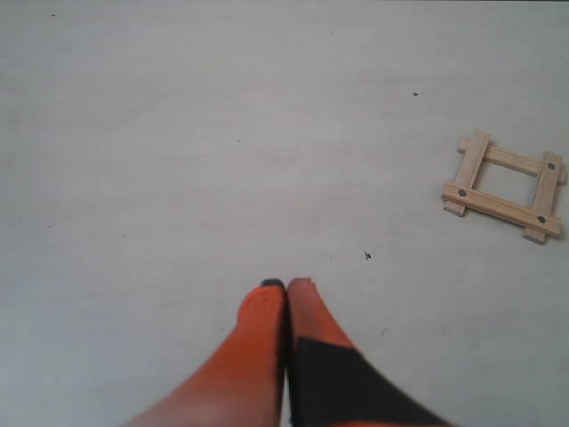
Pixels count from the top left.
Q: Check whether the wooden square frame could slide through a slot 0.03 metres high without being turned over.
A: Yep
